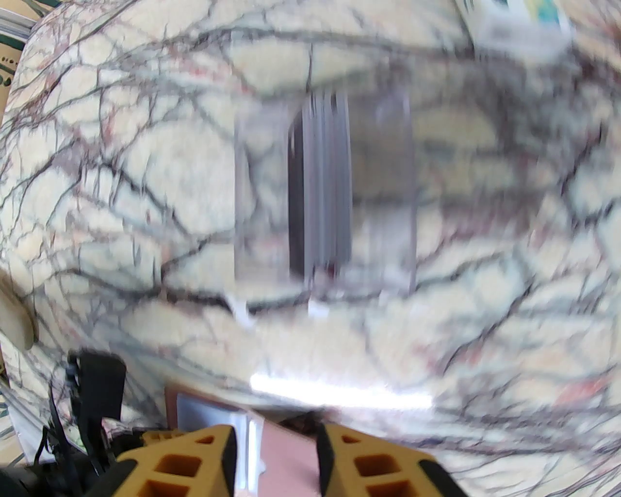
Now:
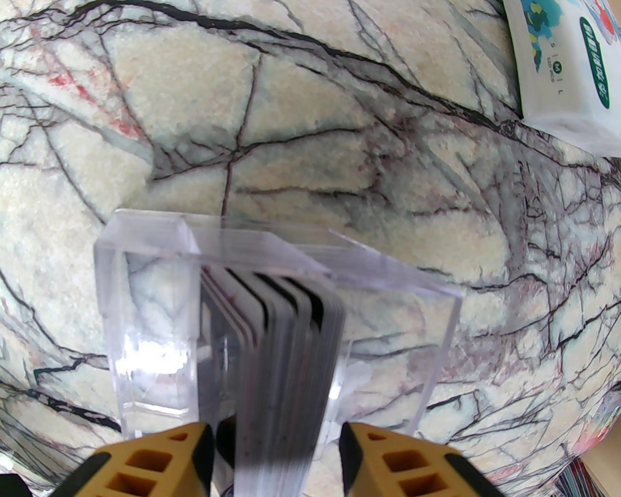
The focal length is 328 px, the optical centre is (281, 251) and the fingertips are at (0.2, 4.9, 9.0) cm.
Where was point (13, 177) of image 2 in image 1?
[167, 127]
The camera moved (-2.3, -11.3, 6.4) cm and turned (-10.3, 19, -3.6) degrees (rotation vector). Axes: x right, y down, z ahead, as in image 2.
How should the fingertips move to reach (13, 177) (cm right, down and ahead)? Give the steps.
In image 1: (167, 127)
Lens distortion: small
Without the rotation = (167, 127) rotated by (10.3, -19, 3.6) degrees = (15, 4)
Parallax in y = 4 - 177 = -173 px
Pixels from centre = 4 - 251 = -247 px
Depth = (focal length · move down - pixels from centre · move ahead) / parallax = (328 · (-11.3) - (-247) · 6.4) / (-173) = (-3706.4 - (-1580.8)) / (-173) = -2125.6 / (-173) = 12.3 cm
Right of the camera ≈ -14.3 cm
Down from the camera ≈ -3.9 cm
From the fingertips = (right, down, depth) - fingertips = (-14.3, -3.9, 12.3) - (0.2, 4.9, 9.0) = (-14.5, -8.8, 3.3) cm
Between the fingers? no
